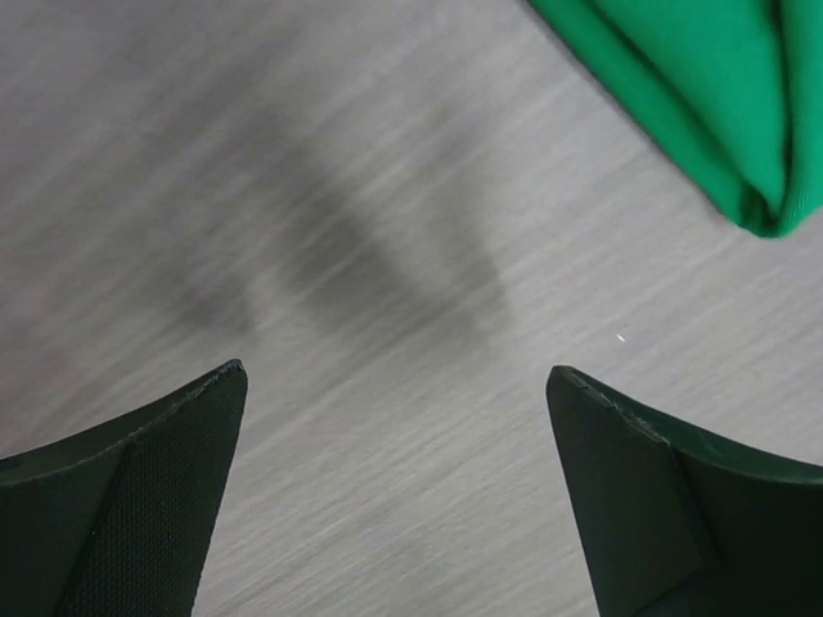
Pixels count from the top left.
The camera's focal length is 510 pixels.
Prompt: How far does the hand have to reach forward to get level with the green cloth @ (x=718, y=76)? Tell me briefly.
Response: Looks like 1.9 in.

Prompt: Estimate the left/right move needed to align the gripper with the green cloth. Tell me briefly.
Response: I'd say 3.3 in to the right.

